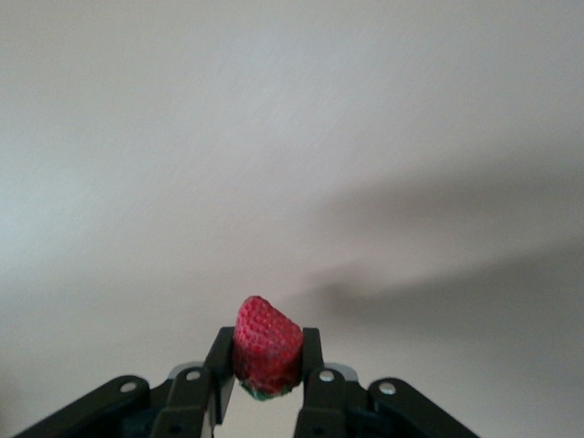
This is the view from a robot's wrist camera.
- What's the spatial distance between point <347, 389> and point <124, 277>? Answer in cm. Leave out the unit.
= 20.7
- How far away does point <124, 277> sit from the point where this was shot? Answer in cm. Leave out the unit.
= 26.3
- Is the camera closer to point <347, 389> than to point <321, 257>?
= Yes.
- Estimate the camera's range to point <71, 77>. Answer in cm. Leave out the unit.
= 23.9
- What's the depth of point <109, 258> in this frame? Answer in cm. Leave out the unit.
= 26.3
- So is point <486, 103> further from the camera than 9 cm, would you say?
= Yes.
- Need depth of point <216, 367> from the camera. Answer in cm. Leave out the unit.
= 12.6
